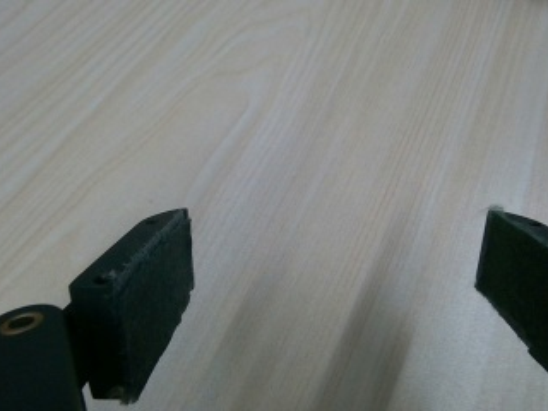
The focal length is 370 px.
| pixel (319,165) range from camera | 15.4 cm |
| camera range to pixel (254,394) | 11.8 cm |
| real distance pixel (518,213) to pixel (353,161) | 6.9 cm |
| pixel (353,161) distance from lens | 15.4 cm |
